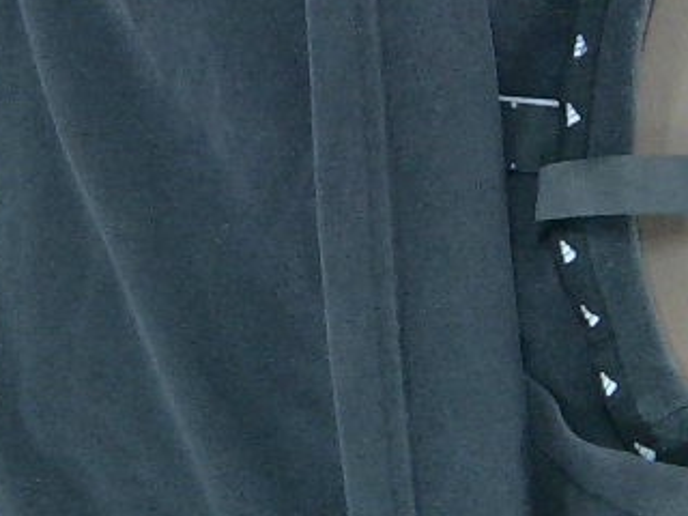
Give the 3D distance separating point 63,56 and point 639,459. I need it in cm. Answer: 25.2 cm
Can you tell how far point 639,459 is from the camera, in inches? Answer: 10.6 in
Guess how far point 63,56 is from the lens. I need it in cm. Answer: 37.9 cm
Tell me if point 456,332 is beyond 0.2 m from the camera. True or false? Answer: true
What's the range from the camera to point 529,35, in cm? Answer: 28.8 cm
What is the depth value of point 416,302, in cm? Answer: 30.0 cm
